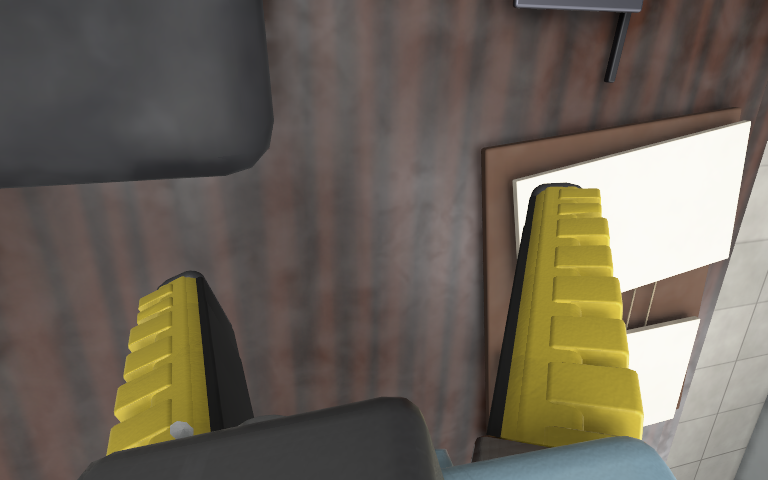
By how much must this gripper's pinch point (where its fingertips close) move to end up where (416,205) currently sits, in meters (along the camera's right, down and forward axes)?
(0.036, -0.042, 0.263)

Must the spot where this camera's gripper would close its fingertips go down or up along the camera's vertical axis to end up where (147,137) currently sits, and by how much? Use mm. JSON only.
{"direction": "up", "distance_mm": 41}

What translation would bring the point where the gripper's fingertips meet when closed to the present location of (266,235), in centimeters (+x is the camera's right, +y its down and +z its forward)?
(-10.1, -1.2, 23.6)

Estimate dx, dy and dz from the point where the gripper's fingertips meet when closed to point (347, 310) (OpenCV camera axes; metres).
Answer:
(-0.032, 0.063, 0.284)

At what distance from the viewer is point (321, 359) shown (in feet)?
1.440

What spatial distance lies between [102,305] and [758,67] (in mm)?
695

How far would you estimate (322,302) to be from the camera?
1.365 feet

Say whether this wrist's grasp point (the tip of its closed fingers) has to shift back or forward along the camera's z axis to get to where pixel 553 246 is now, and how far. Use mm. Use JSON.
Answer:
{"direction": "back", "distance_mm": 42}

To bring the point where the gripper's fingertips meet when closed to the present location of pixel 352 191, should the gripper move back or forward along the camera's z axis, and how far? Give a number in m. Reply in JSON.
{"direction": "forward", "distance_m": 0.242}

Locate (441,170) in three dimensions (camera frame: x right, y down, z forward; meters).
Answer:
(0.055, -0.066, 0.400)

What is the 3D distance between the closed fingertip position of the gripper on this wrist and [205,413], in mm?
71

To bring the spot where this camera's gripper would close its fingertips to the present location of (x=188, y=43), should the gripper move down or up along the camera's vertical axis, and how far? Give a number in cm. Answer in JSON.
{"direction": "up", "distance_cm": 6.8}

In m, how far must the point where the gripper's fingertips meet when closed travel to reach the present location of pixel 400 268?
0.285

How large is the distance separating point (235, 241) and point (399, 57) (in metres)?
0.213

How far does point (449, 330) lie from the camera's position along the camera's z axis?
469mm

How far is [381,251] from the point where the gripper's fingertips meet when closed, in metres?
0.271

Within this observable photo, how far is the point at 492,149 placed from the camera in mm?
391

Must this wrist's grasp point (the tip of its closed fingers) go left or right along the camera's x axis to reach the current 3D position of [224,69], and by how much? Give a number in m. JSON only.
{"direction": "left", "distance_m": 0.046}

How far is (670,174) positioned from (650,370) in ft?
0.842

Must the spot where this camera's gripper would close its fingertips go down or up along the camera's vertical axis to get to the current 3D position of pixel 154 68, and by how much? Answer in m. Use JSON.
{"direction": "up", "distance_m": 0.060}
